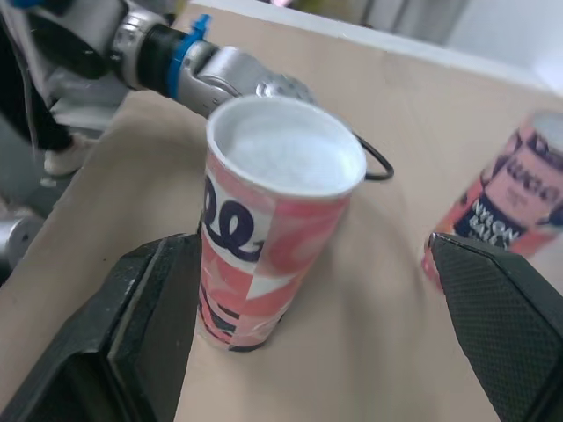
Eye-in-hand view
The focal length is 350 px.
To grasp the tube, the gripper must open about 0.060 meters.
